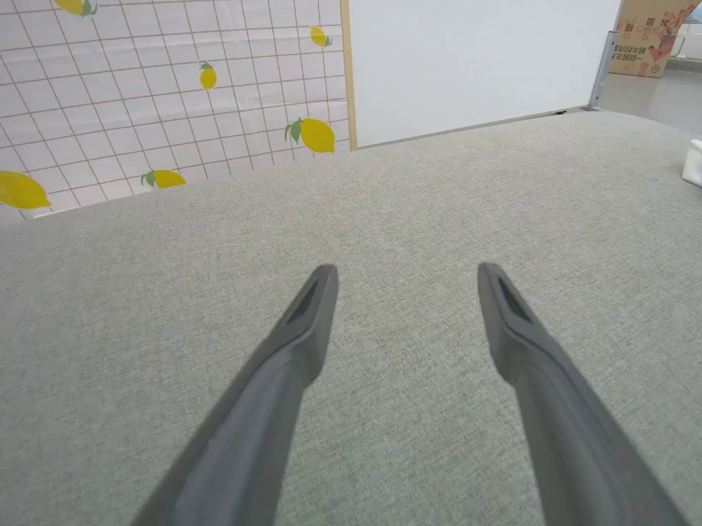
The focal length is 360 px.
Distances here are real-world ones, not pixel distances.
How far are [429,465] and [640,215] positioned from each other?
0.259 m

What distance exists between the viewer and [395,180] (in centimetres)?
31.7

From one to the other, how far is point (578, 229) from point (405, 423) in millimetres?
194

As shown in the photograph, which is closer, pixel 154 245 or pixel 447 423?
pixel 447 423

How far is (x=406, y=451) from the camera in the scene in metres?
0.140

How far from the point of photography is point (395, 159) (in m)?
0.360

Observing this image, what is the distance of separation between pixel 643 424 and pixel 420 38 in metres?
1.126

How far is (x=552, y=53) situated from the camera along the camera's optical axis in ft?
3.934

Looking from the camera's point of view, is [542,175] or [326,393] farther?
[542,175]

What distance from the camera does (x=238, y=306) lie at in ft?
0.661

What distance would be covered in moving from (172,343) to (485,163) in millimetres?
304

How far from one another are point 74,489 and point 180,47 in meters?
0.763

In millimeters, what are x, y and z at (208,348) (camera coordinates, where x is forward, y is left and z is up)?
(181, 68, -41)

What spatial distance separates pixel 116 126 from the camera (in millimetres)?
722

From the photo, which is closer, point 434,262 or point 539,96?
point 434,262

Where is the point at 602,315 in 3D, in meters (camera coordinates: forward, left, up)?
(0.183, -0.140, -0.029)

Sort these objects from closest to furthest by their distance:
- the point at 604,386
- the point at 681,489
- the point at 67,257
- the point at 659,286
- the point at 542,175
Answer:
the point at 681,489, the point at 604,386, the point at 659,286, the point at 67,257, the point at 542,175

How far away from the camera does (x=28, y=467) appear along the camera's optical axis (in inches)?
5.70

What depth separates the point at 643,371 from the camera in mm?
158

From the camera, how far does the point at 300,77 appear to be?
79.0cm

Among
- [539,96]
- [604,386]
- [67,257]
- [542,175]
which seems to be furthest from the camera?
[539,96]

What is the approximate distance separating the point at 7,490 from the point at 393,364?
154mm

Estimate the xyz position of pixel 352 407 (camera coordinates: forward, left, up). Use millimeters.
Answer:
(154, -1, -61)
